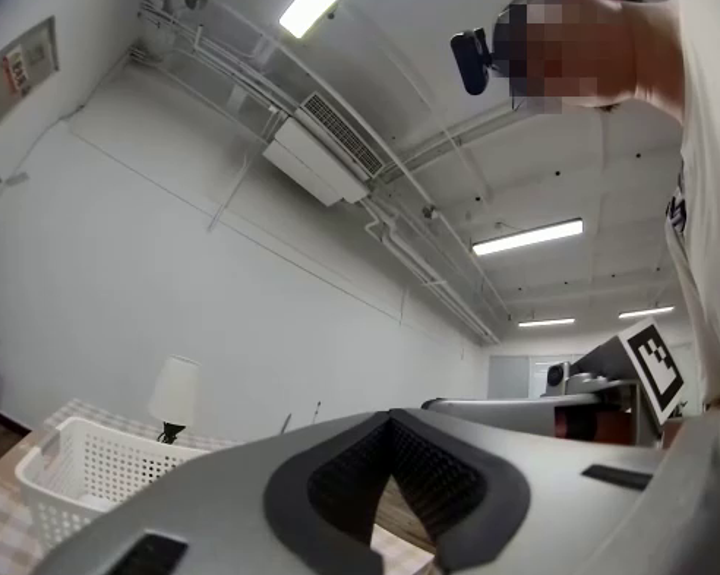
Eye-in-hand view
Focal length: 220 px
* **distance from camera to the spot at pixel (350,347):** 2.4 m
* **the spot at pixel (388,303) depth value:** 2.9 m
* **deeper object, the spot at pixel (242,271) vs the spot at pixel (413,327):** The spot at pixel (413,327)
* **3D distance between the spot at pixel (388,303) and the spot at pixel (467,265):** 1.7 m
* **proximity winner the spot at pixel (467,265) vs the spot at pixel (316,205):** The spot at pixel (316,205)
